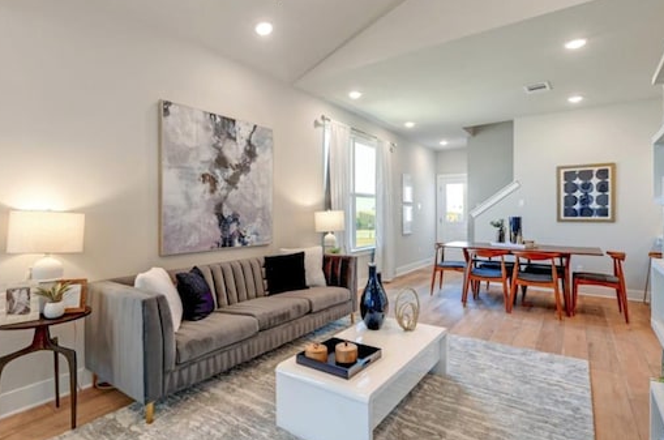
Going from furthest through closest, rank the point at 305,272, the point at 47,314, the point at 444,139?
the point at 444,139 → the point at 305,272 → the point at 47,314

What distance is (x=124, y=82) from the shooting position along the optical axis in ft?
9.25

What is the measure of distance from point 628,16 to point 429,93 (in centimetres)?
214

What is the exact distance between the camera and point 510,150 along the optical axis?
6561mm

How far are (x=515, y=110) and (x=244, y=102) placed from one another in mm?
3973

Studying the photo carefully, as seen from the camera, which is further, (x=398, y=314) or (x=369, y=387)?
(x=398, y=314)

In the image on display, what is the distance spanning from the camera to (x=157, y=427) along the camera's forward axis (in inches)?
82.2

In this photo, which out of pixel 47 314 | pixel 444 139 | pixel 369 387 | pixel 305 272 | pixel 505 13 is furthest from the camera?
pixel 444 139

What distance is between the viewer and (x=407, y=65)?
12.3 feet

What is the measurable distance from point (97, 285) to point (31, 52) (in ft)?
5.14

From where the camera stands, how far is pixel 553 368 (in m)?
2.79

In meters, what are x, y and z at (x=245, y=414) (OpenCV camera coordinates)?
(-0.51, 1.15, 2.19)

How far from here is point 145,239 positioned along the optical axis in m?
2.99

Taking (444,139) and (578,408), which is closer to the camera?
(578,408)

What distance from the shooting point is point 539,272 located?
14.9ft

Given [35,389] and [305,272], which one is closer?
[35,389]

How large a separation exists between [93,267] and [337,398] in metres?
2.04

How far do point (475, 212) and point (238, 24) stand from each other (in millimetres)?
4644

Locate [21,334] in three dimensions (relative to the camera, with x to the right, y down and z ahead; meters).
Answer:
(-1.97, 0.72, 2.35)

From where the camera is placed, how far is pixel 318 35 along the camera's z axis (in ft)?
11.9

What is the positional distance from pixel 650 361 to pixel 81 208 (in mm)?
4480

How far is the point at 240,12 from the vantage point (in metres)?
3.10

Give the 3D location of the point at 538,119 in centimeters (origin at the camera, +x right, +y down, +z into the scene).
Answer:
(319, -156, 557)
